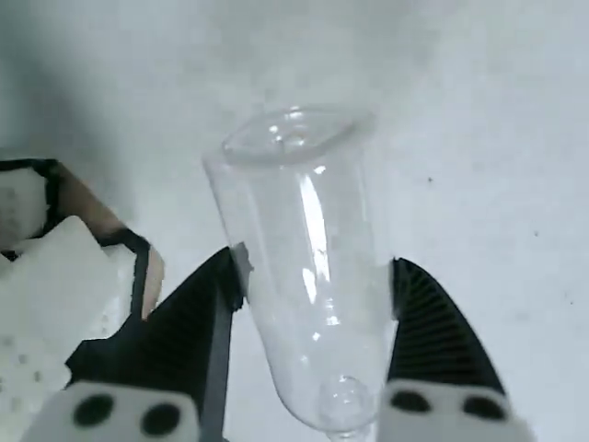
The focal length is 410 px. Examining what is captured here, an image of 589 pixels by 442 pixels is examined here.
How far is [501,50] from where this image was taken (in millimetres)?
155

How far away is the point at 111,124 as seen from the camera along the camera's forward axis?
0.633ft

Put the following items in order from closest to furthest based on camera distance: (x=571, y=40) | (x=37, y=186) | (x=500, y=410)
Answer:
1. (x=500, y=410)
2. (x=571, y=40)
3. (x=37, y=186)

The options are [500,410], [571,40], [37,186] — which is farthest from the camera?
[37,186]

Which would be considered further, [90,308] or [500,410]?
[90,308]

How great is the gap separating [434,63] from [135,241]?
0.17m

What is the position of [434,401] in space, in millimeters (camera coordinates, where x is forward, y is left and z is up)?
(76, -24, -33)

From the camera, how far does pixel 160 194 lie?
206 millimetres

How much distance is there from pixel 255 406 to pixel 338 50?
216 mm

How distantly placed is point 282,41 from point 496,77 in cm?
8.4

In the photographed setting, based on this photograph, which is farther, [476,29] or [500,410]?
[476,29]

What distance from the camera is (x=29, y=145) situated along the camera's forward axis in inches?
7.99

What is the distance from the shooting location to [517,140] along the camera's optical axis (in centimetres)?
16.8

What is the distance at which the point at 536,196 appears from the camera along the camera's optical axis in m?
0.18

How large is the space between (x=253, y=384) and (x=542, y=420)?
0.17 m

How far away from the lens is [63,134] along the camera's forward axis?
0.20 meters

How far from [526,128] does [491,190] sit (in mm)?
28

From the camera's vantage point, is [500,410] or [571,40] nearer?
[500,410]

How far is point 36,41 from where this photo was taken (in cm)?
18.0

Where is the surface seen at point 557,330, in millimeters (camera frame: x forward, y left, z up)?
(205, -125, -53)

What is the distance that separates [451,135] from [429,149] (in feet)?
0.03

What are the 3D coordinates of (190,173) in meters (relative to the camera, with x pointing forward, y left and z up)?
(0.198, 0.054, 0.023)

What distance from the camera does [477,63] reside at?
0.16 meters
